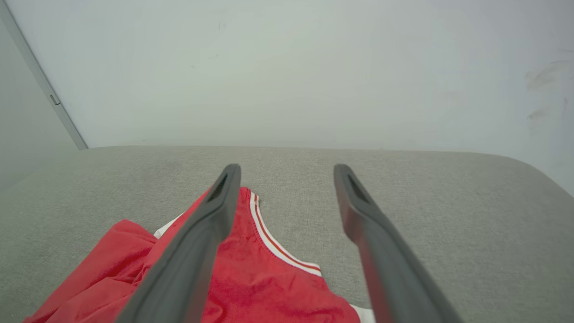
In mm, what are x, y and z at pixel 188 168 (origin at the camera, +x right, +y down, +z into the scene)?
(-194, 13, 461)

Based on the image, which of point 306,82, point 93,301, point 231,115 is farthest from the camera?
point 231,115

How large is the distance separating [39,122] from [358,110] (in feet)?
3.266

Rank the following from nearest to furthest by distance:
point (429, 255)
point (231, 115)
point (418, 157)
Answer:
point (429, 255), point (418, 157), point (231, 115)

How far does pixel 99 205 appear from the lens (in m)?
0.384

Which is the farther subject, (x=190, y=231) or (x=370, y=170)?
(x=370, y=170)

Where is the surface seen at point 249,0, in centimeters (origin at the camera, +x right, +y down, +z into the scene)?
(-8.6, -36.7, 52.0)

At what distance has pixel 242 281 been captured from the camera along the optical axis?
23.1 centimetres

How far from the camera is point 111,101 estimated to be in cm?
73.1

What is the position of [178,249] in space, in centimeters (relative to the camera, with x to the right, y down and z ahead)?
(-3.1, 2.5, 6.7)

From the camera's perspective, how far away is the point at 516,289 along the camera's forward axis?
232 millimetres

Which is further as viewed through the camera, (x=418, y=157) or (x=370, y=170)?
(x=418, y=157)

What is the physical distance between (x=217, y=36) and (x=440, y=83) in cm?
54.7

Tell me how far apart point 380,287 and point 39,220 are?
0.539 m

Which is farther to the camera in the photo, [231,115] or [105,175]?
[231,115]

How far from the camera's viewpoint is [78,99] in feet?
2.457

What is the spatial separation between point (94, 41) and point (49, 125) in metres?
0.350

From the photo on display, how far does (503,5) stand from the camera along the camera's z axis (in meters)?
0.447

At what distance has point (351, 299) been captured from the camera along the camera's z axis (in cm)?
23.7

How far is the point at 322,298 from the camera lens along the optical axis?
8.36 inches

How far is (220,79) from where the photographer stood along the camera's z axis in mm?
629

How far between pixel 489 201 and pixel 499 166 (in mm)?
132

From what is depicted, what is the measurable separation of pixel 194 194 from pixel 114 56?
55.6 centimetres
